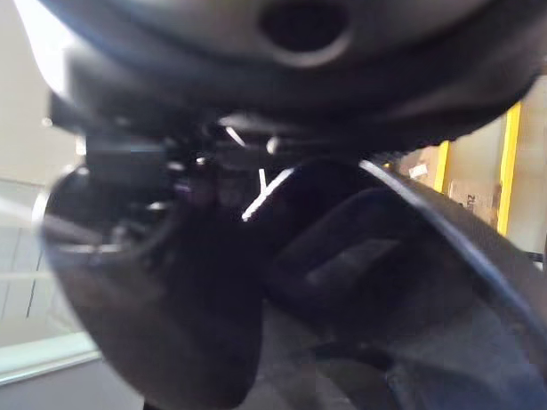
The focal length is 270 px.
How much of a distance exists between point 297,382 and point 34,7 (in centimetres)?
10.1

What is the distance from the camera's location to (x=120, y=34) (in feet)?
0.14

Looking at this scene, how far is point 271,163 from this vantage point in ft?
0.23

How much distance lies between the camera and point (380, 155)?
69 mm

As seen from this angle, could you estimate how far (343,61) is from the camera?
47 mm

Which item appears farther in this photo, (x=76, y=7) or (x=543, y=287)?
(x=543, y=287)

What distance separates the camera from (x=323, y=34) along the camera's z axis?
0.142 feet

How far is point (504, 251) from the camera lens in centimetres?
6.3

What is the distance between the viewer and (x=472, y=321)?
0.199 feet

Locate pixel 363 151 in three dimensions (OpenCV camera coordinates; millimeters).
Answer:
(22, -13, 65)

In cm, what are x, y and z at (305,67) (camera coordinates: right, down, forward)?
(0.6, -2.4, 4.8)

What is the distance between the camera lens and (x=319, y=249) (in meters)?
0.08

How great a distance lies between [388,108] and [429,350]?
5.9 centimetres

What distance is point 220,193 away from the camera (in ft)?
0.22

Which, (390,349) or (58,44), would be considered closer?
(58,44)

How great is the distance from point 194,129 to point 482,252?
69 millimetres

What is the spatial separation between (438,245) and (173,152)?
2.61 inches

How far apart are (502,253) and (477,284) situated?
0.01 metres

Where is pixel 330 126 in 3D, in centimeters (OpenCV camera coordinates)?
(1.2, -1.6, 5.5)

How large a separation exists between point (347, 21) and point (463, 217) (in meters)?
0.06
